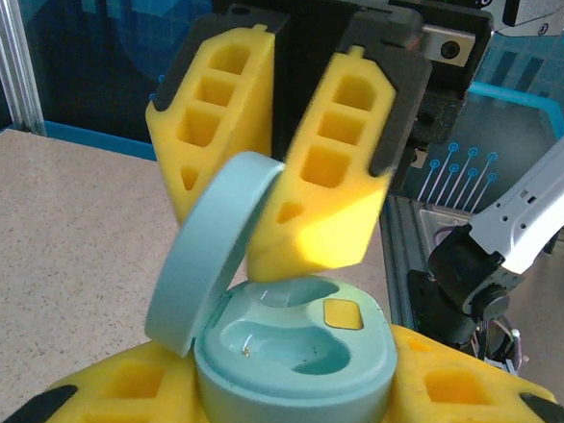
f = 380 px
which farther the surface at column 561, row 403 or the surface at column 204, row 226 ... The surface at column 561, row 403.
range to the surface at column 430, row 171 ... 69.3 cm.
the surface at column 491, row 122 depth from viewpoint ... 63.2 cm.
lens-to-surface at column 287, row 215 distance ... 8.6 cm.
